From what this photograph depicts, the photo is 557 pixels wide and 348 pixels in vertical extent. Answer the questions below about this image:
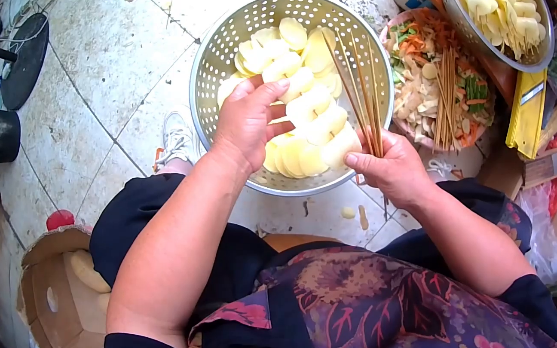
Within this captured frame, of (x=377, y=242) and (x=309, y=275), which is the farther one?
(x=377, y=242)

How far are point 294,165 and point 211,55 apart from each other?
0.231 metres

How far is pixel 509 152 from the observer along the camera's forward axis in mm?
590

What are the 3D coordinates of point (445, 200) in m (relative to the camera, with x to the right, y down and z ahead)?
(0.200, 0.035, 0.274)

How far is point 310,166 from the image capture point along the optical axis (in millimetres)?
455

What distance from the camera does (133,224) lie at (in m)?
0.264

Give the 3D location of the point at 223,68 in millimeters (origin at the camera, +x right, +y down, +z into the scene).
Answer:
(-103, -181, 433)

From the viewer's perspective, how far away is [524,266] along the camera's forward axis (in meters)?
0.219

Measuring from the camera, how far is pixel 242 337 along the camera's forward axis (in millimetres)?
194

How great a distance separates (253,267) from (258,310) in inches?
7.30

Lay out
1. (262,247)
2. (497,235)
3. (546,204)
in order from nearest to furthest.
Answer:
(497,235) → (262,247) → (546,204)

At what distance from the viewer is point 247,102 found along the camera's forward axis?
0.275m

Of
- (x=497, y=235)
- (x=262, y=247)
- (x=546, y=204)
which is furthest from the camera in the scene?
(x=546, y=204)

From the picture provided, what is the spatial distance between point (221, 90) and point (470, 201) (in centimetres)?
46.6

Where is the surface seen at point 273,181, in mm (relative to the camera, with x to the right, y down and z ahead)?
(-9, 13, 445)

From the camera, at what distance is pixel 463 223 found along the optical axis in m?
0.262

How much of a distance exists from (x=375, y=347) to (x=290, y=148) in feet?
1.087

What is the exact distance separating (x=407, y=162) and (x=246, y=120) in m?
0.186

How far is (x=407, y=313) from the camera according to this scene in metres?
0.196

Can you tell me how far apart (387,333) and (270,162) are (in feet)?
1.091

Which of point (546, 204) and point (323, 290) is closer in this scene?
point (323, 290)

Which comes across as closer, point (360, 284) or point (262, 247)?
point (360, 284)

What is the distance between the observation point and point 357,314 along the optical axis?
214mm
